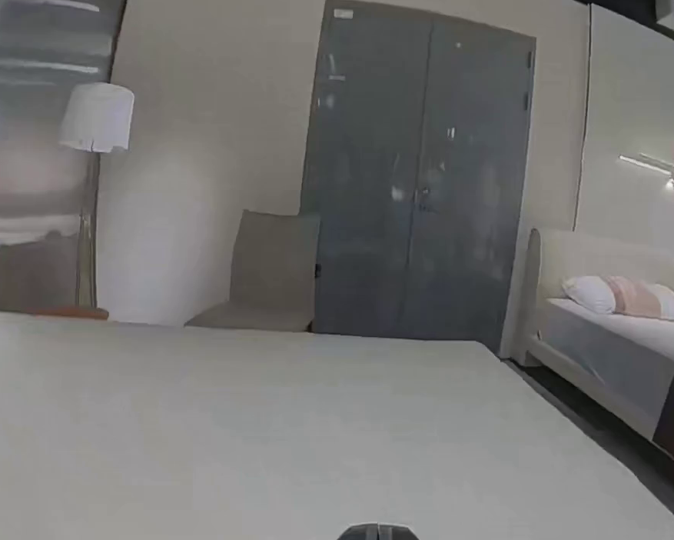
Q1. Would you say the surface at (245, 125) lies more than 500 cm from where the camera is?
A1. nope

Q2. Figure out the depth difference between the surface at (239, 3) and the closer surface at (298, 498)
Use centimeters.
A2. 211

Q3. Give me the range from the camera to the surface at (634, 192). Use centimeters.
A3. 274

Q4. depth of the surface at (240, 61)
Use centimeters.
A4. 261

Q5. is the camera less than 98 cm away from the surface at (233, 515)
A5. yep

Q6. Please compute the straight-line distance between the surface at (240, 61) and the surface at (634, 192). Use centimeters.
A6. 290

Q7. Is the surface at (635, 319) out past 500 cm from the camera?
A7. nope

